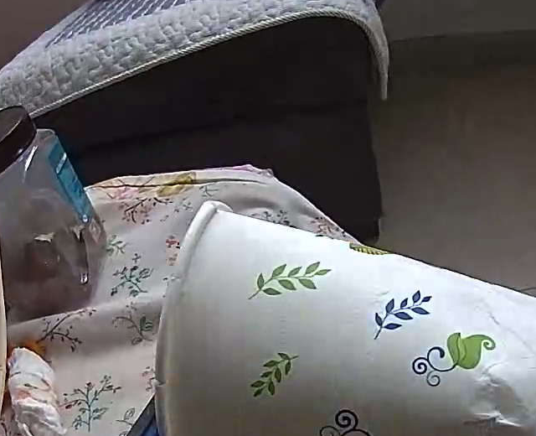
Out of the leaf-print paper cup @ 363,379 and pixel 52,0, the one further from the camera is pixel 52,0.
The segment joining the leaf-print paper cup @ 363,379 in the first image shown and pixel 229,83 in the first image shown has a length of 21.8 inches.
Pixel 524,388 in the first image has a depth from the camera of 3.2 inches.
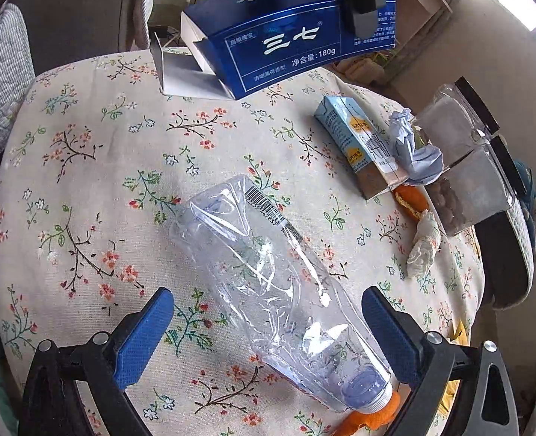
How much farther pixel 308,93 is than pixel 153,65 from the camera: 2.7 inches.
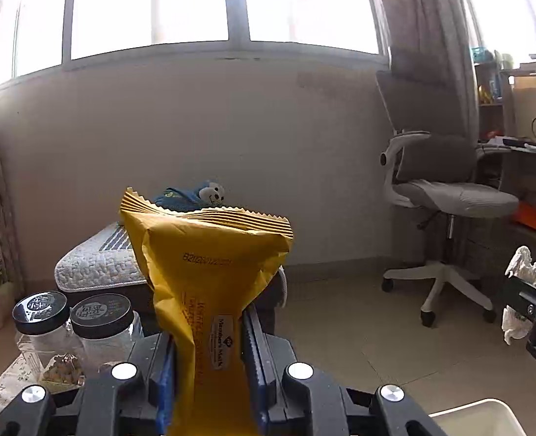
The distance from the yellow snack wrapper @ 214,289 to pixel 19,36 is 66.5 inches.
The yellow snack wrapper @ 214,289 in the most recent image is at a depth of 4.1 inches.
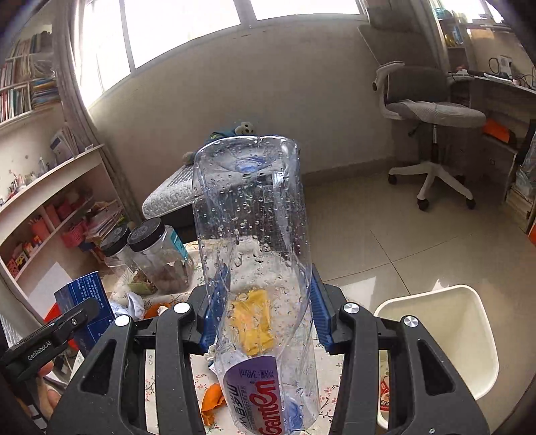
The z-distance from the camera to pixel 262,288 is 3.6 inches.
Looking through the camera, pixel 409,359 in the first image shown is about 3.4 inches away.
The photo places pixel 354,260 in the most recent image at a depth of 27.5 inches.
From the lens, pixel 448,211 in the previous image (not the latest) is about 35.1 inches away.
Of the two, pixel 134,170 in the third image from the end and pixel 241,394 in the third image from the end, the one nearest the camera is pixel 241,394 in the third image from the end.
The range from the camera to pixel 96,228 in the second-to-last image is 45.6 inches.
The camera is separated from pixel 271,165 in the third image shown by 50.2 inches.
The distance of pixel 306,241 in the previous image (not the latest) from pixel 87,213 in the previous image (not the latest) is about 38.8 inches.
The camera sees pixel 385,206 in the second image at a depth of 8.8 inches.
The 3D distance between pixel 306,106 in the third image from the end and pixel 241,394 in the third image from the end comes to 10.7 inches.
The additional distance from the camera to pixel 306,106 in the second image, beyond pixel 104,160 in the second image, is 4.1 inches.
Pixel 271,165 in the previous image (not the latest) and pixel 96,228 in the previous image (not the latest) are 31.7 inches apart.
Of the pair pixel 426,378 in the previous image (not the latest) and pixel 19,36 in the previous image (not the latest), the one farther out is pixel 19,36 in the previous image (not the latest).
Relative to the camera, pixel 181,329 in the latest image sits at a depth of 2.7 inches.
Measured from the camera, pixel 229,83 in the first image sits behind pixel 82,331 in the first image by 9.0 inches.
